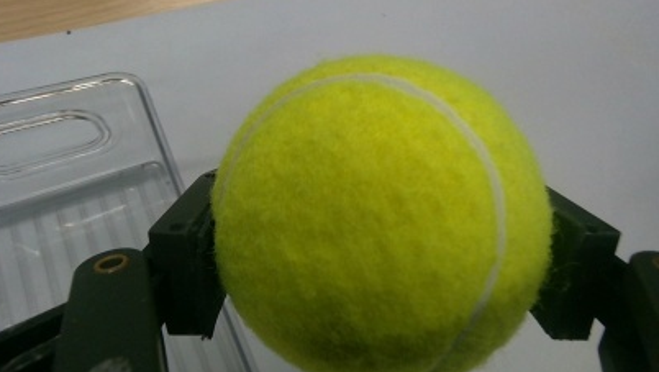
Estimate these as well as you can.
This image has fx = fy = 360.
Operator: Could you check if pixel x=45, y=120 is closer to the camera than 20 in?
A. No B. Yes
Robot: B.
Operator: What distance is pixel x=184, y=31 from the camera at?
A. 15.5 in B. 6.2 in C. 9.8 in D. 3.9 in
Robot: C.
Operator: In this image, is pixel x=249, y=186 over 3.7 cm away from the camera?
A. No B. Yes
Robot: B.
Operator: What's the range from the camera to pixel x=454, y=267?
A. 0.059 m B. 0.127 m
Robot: A.
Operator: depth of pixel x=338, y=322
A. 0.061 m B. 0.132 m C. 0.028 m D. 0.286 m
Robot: A.
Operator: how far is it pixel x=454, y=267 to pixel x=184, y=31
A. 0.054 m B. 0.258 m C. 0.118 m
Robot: B.
